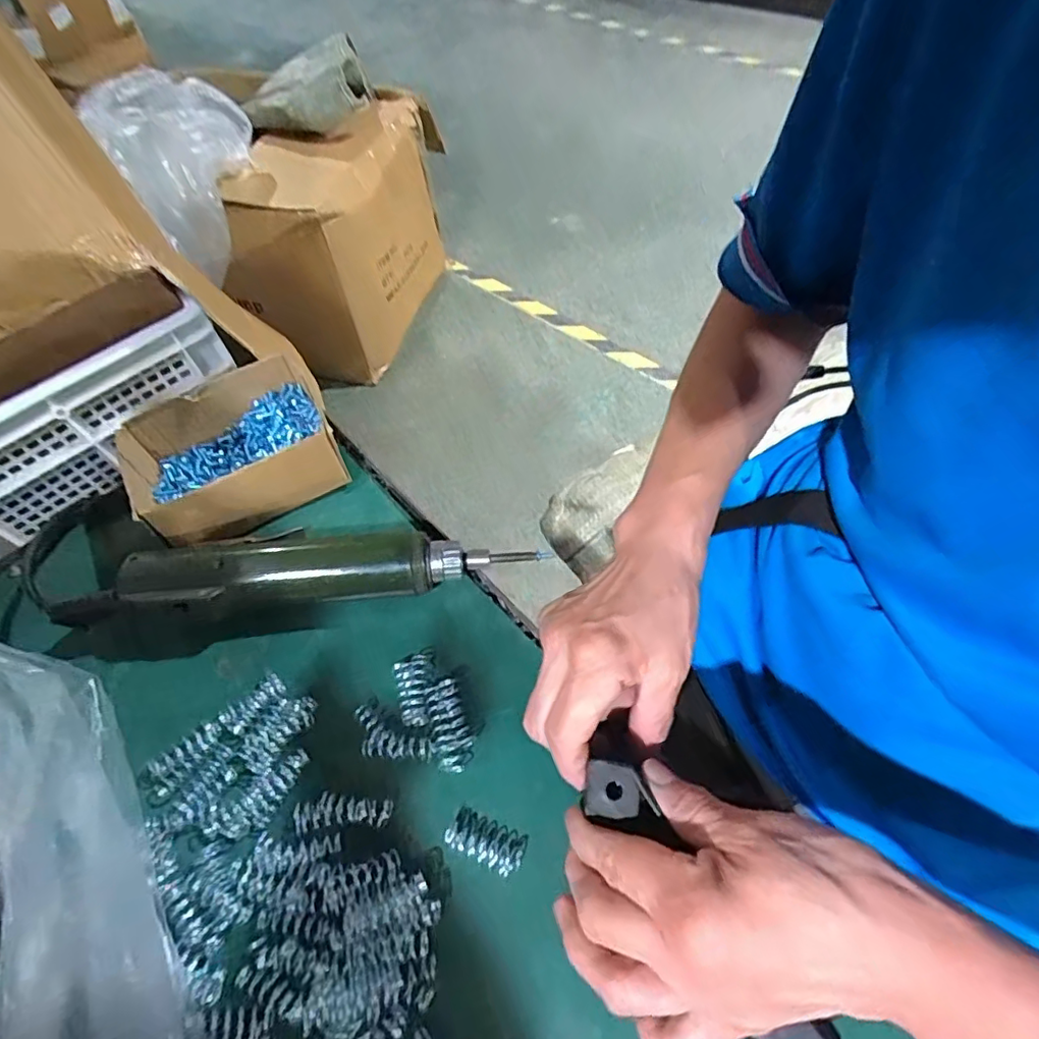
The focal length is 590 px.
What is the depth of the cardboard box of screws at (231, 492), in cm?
41.0
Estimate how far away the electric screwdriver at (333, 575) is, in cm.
36.3
